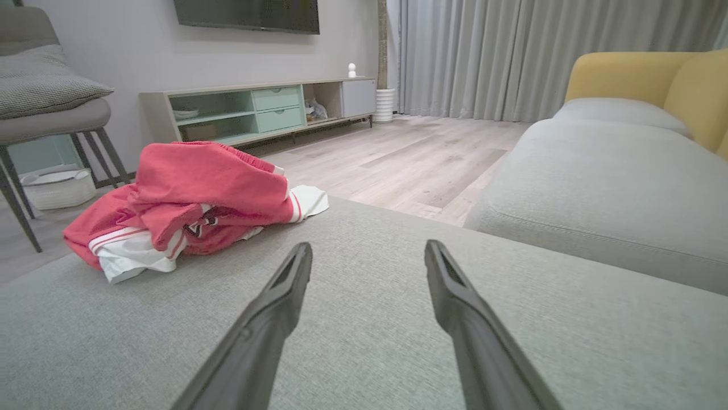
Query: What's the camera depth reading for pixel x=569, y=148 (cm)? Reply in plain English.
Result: The camera is 71.2cm from pixel x=569, y=148.
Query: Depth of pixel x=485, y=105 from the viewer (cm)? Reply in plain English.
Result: The depth is 317.5cm.
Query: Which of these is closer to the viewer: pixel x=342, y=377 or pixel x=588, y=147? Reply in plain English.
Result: Pixel x=342, y=377 is nearer the lens.
